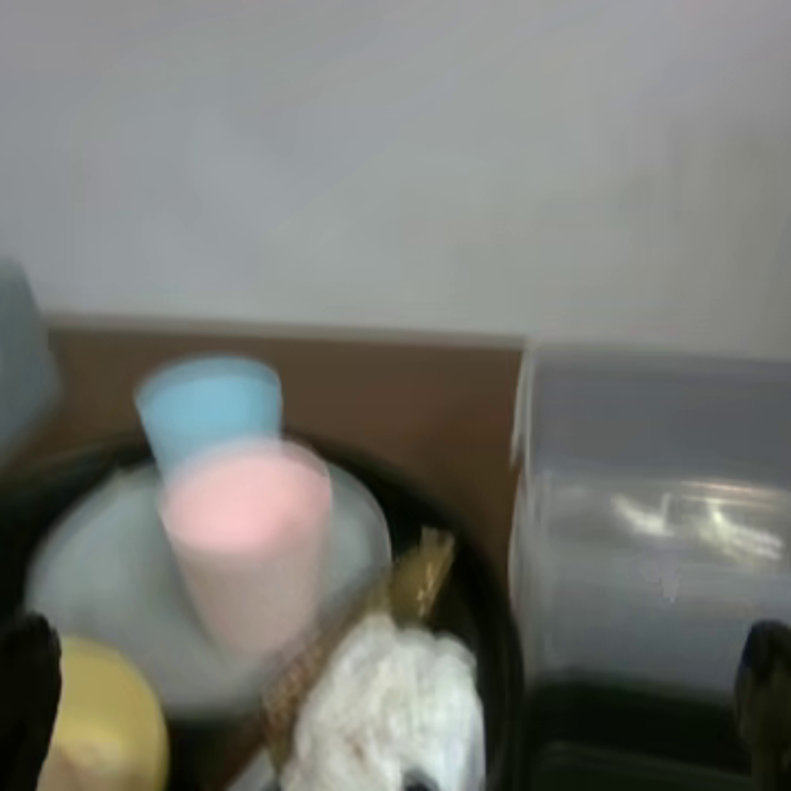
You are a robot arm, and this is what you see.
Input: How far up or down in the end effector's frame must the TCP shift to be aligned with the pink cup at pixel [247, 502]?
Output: Shift 12.5 cm down.
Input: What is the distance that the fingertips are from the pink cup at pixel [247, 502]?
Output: Looks like 27.0 cm.
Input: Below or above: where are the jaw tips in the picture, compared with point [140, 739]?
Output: In the picture, the jaw tips are above point [140, 739].
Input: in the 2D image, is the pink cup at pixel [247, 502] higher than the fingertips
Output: Yes.
